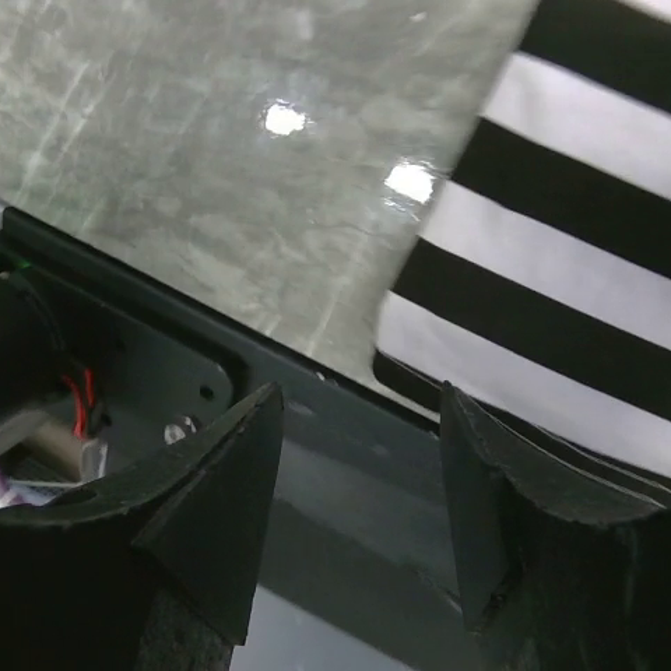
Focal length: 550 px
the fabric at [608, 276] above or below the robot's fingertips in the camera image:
above
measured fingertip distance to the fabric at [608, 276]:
8 cm
